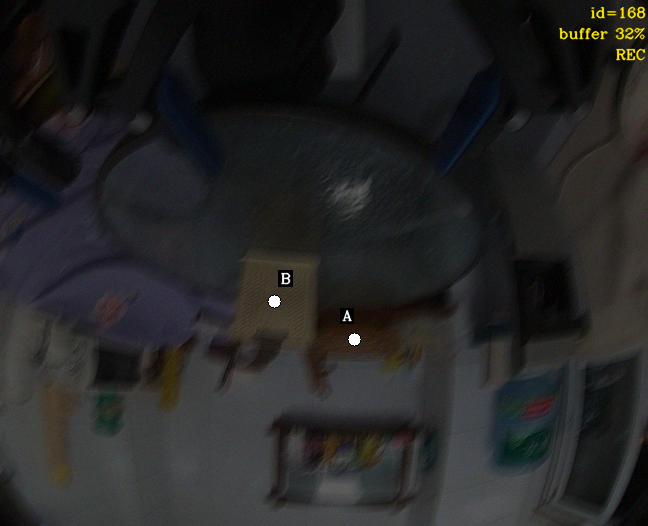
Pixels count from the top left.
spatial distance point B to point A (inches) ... 23.8
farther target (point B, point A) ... point A
